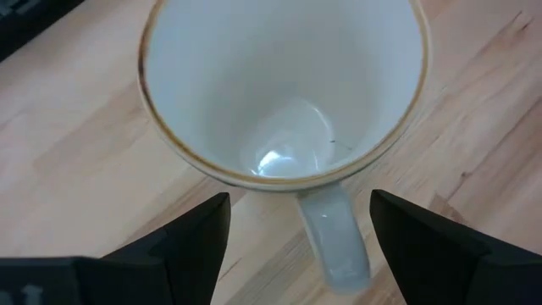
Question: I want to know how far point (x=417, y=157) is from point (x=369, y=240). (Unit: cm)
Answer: 6.8

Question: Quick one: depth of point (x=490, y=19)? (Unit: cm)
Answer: 22.1

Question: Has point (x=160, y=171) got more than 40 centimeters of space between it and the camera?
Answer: no

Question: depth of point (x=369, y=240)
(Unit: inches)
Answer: 7.2

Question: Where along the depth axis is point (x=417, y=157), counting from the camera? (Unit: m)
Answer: 0.195

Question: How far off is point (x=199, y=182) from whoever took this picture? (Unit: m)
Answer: 0.195

